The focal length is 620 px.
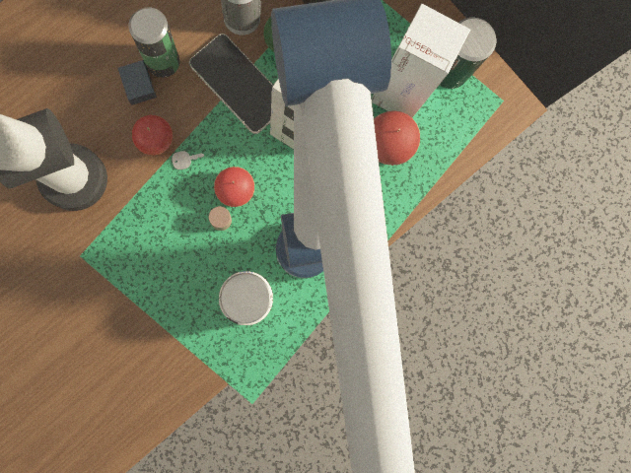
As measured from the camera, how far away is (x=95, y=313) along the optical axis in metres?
0.919

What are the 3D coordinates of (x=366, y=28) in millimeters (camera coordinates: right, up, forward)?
(34, 138, 410)

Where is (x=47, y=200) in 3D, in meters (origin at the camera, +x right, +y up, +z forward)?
(-0.395, 0.053, 0.900)

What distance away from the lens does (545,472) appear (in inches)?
62.90

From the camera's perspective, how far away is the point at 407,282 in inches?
63.85

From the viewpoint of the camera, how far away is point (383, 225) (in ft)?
1.493

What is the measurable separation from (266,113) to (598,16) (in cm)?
55.6

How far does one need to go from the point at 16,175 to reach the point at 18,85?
0.958ft

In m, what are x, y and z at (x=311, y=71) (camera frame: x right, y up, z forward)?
(-0.003, 0.110, 0.412)

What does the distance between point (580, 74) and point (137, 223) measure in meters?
0.825

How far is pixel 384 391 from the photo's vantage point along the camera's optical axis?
468mm

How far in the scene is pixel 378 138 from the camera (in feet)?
3.009

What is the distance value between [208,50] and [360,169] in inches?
24.51

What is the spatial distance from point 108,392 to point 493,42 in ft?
2.489

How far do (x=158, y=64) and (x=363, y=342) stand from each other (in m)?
0.623

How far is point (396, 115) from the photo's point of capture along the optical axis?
0.920m

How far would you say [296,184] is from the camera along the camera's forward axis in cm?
61.0

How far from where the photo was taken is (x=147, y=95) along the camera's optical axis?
3.085 feet
